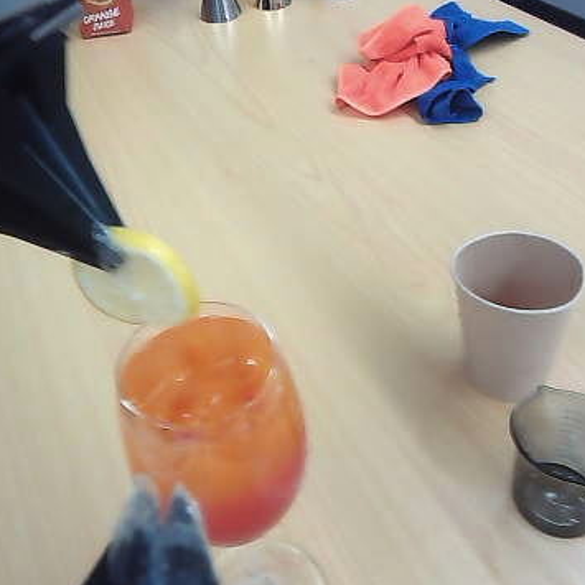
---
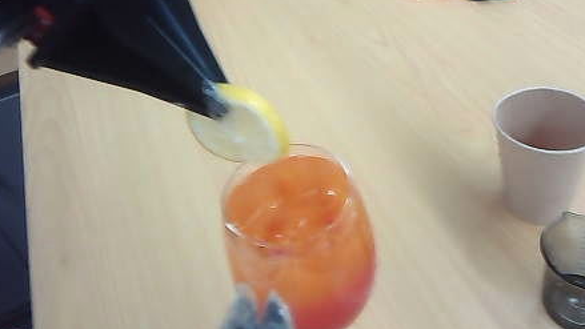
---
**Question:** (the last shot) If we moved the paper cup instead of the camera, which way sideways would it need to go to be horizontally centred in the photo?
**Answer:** Left

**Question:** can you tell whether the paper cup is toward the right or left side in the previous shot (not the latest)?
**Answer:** Right

